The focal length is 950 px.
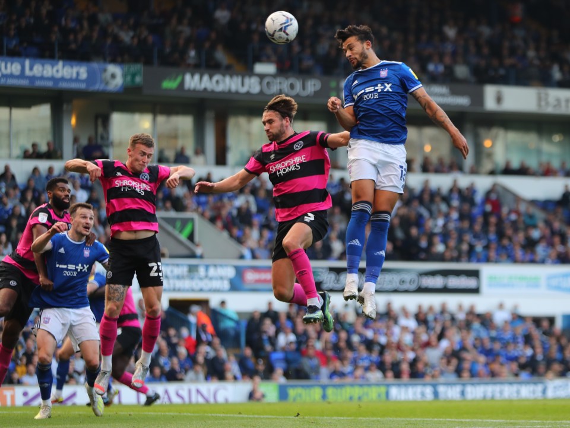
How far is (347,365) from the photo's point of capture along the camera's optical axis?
22219 mm

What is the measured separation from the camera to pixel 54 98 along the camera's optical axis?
98.4 feet

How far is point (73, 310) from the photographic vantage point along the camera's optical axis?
36.7ft

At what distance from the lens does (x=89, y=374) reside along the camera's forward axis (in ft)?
37.1

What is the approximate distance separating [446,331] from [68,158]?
12.5 m

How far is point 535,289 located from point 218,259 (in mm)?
9845

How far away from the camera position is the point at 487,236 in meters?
29.6

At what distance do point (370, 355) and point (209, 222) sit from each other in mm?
5999

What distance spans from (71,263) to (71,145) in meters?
19.3

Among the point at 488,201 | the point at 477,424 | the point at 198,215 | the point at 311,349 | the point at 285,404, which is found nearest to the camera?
the point at 477,424

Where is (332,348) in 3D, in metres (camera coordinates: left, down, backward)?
(-1.12, 3.19, -22.53)

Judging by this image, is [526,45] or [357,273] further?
[526,45]

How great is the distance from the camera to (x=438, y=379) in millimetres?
21984

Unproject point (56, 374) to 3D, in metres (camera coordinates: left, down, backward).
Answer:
(3.17, 2.23, -13.18)

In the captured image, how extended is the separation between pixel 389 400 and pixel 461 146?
37.3 feet

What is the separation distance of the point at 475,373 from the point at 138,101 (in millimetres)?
14394

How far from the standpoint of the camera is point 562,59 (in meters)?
35.8

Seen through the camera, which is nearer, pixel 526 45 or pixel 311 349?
pixel 311 349

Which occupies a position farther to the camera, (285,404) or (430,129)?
(430,129)

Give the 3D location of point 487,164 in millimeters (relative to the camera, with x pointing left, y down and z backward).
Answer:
(-7751, -1907, -36281)

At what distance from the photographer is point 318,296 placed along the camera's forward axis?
32.6 feet

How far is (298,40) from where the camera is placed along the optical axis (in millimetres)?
31875

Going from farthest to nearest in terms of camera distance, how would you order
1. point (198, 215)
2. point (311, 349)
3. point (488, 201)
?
point (488, 201) → point (198, 215) → point (311, 349)
